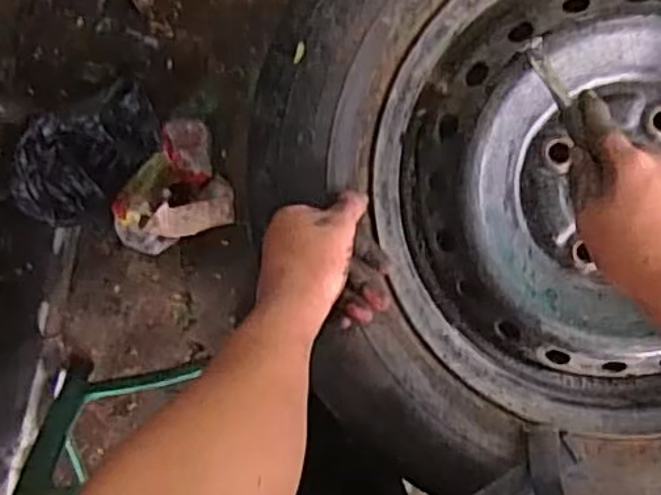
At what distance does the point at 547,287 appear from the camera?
23.33 inches

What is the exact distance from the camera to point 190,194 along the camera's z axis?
1166mm

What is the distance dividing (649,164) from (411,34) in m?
0.200

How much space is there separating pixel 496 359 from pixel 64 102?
743 mm

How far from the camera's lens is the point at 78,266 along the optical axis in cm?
119.9

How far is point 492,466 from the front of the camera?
0.595 meters

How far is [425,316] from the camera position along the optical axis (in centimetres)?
60.3

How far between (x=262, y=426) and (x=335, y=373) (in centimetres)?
22.0

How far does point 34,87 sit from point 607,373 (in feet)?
2.794

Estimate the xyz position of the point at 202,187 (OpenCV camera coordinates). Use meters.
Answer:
(-0.195, -0.091, 1.183)

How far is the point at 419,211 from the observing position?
2.021 ft

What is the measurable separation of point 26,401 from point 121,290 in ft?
0.745

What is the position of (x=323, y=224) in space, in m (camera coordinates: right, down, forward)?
(-0.005, -0.016, 0.533)

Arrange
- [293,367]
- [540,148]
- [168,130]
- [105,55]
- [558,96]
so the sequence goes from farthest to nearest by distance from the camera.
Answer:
[168,130], [105,55], [540,148], [558,96], [293,367]

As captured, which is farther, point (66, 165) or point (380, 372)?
point (66, 165)

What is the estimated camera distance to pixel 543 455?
58.1 centimetres

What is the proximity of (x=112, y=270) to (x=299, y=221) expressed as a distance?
0.752 meters

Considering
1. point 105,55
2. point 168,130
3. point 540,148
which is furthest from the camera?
point 168,130

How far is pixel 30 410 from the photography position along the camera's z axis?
111.0 centimetres

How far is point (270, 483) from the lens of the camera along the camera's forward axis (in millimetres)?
353

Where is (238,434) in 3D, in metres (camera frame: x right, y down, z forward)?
(-0.044, 0.088, 0.365)

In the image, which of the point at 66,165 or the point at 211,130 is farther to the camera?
the point at 211,130

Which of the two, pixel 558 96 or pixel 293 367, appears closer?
pixel 293 367
